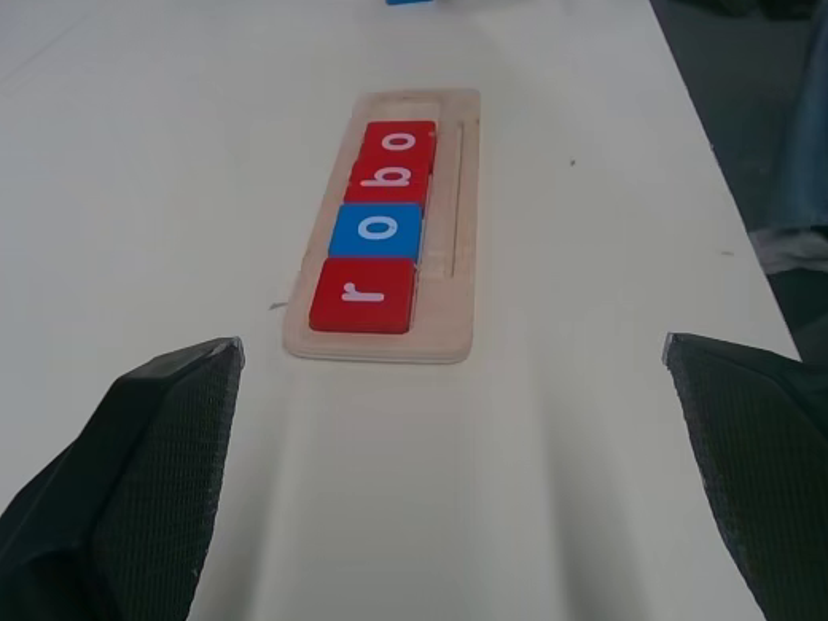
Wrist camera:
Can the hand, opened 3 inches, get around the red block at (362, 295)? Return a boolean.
true
